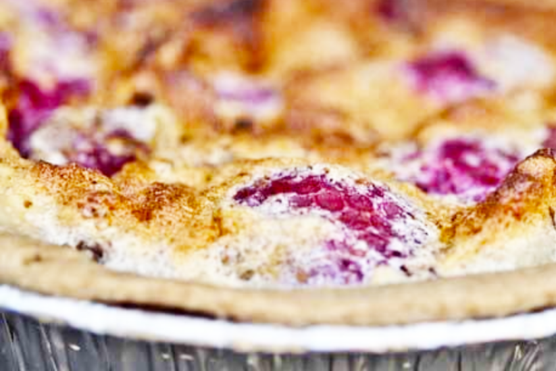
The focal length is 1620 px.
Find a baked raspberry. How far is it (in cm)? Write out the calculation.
Pixel: (348, 210)
Edges: (241, 188), (414, 251)
Size in pixels = √((414 - 241)² + (251 - 188)²) = 184 px
Actual size ≈ 2.0 cm
Depth = focal length × actual size / size in pixels = 1620 × 2.0 / 184 = 17.6 cm
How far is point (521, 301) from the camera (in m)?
0.160
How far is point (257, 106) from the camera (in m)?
0.228
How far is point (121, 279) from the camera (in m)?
0.161
